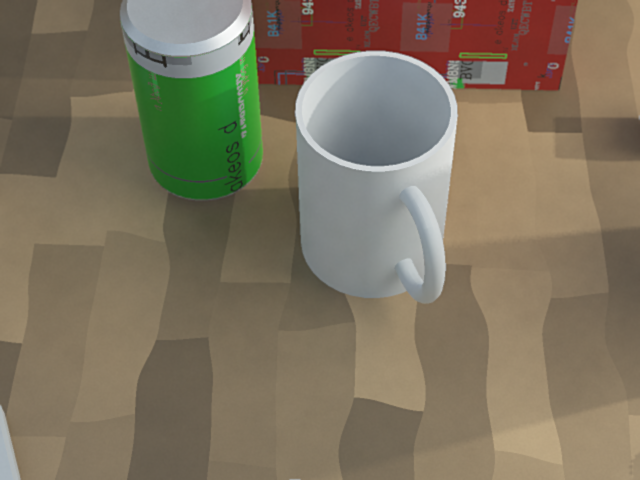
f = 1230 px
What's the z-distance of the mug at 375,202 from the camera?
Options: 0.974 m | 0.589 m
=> 0.589 m
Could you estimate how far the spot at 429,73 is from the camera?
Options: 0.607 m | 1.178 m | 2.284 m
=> 0.607 m
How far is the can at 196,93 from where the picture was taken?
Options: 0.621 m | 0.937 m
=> 0.621 m
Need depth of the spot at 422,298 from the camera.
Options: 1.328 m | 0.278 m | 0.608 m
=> 0.608 m
